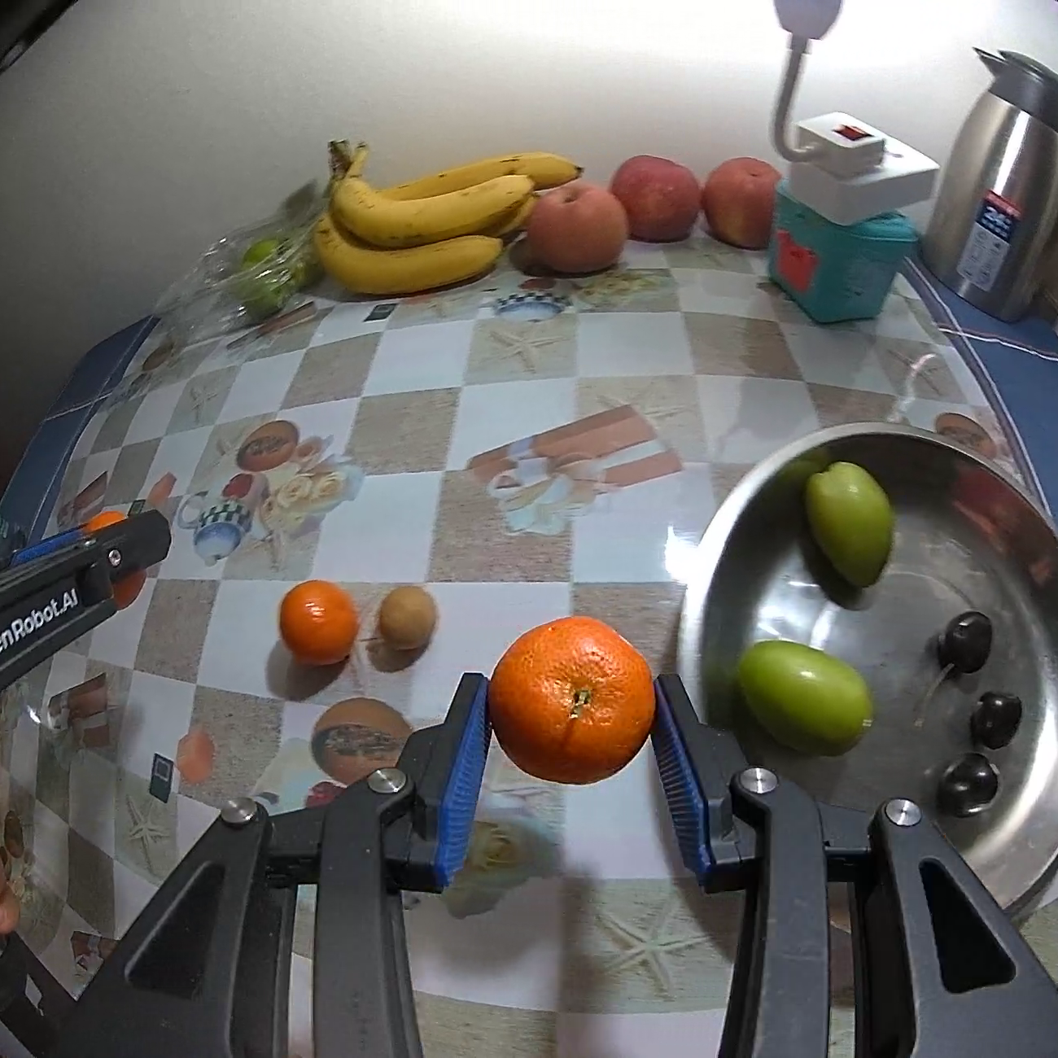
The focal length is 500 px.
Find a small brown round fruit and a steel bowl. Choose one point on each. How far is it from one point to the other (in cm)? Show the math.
Small brown round fruit: pixel (407, 615), depth ~ 19.5 cm
Steel bowl: pixel (972, 545), depth ~ 19.9 cm
Difference across the image ~ 28.1 cm
Depth difference = 19.9 - 19.5 = 0.4 cm
Total distance = sqrt(difference across the image**2 + depth difference**2) = sqrt(28.1**2 + 0.4**2) = 28.1 cm
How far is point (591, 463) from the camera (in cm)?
24.2
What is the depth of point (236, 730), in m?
0.197
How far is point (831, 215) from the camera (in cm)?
20.3
